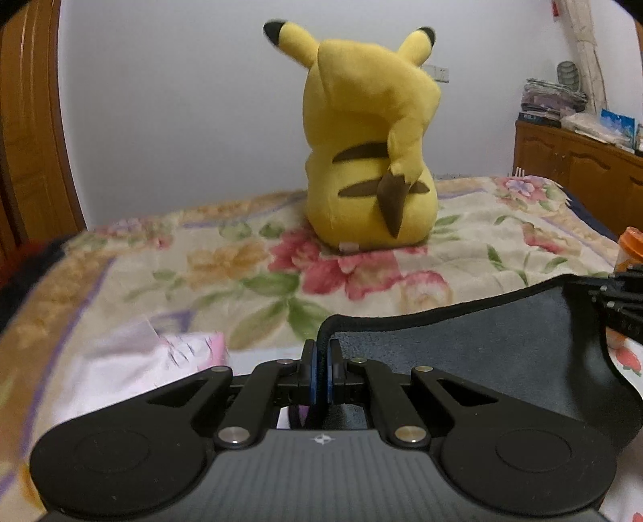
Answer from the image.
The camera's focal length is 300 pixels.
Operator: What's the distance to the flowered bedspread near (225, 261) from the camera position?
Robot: Around 49.4cm
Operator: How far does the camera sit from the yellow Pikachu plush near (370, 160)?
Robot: Around 42.9cm
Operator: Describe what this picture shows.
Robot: A yellow Pikachu plush sits facing away on a floral bedspread, with a black gripper in the foreground and a wooden cabinet against the wall on the right.
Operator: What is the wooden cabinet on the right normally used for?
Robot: Storing things
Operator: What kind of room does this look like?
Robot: A bedroom
